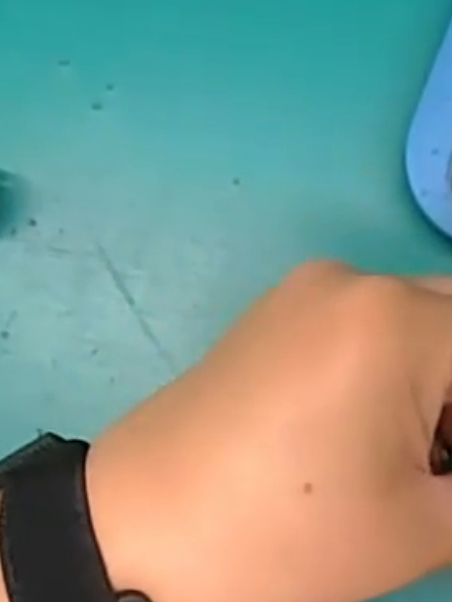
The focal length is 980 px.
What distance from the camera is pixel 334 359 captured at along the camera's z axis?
19.9 centimetres

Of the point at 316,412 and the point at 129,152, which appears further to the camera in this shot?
the point at 129,152

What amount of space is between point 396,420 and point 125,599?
0.220 feet

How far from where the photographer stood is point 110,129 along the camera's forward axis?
0.28m

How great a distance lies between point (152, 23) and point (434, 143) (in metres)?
0.09

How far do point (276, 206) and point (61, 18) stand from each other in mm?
82

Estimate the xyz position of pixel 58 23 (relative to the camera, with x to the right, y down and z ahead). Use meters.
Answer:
(-0.048, -0.078, 0.290)

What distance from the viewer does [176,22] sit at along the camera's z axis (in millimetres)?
286

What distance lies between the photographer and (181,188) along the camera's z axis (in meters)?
0.28

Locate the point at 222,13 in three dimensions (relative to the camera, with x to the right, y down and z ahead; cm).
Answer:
(-0.1, -7.8, 28.6)

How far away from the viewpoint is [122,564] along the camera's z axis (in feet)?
0.65

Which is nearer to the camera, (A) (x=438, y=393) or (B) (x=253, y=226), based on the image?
(A) (x=438, y=393)

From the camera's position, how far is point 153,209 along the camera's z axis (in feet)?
0.92

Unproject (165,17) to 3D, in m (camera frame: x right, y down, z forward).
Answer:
(-0.017, -0.078, 0.286)

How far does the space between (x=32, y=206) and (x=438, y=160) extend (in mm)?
112

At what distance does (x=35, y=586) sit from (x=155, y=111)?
0.466ft

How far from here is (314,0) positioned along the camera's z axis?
0.28 meters

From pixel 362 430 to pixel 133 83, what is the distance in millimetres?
133

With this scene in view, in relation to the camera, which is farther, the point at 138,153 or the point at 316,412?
the point at 138,153

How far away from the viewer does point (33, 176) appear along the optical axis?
0.28m

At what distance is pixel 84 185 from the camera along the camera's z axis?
0.28 m
